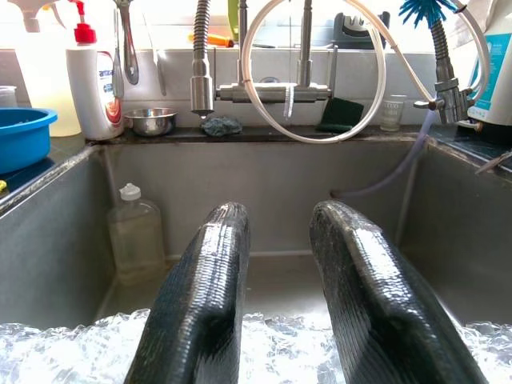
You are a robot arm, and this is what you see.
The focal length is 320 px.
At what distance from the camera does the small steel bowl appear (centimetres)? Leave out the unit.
49.6
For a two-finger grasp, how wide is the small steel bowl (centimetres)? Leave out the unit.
8.1
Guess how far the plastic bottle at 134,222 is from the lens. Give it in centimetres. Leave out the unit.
48.9
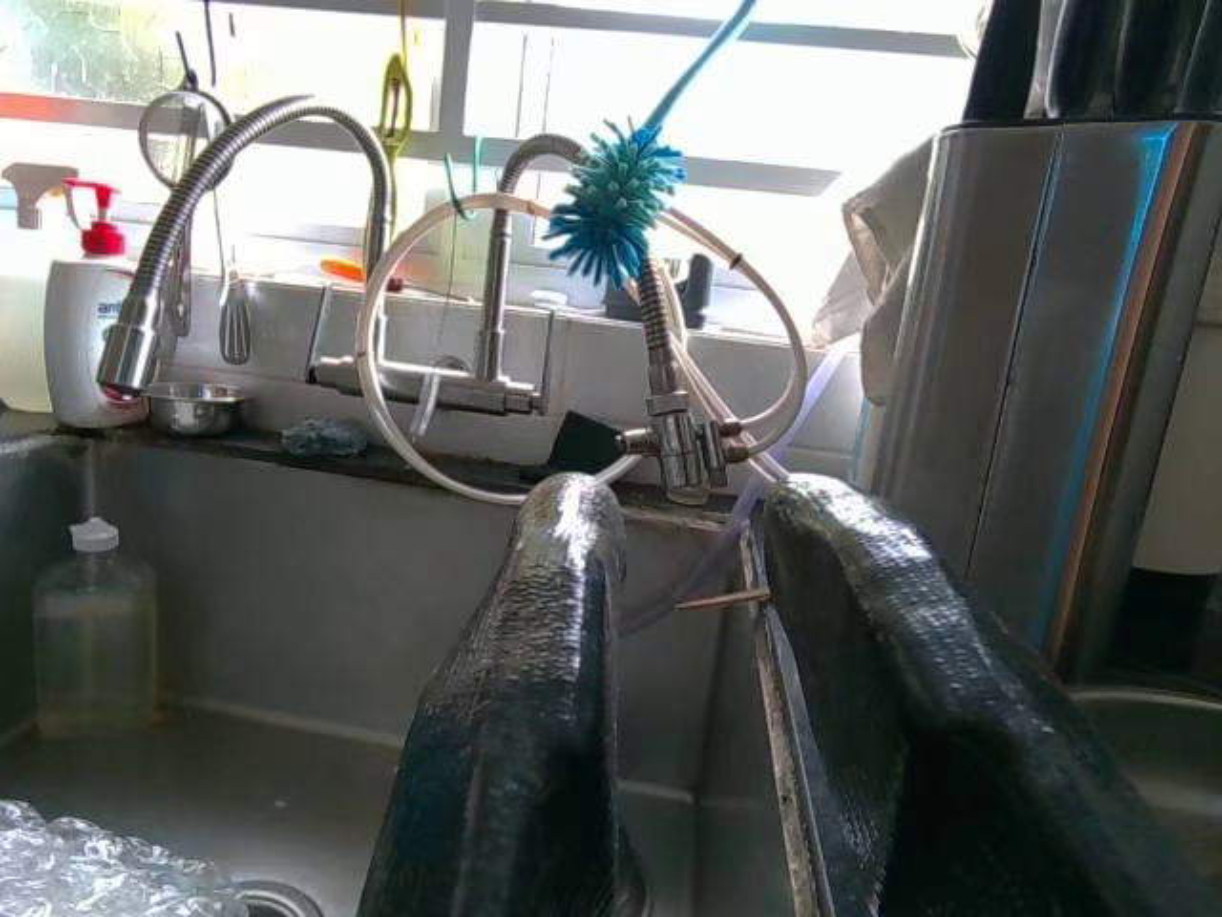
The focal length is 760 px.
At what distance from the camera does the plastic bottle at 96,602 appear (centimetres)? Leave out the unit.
57.1
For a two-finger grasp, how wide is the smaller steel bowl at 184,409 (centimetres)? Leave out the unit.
7.1
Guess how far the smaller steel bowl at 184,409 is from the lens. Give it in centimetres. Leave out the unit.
61.0
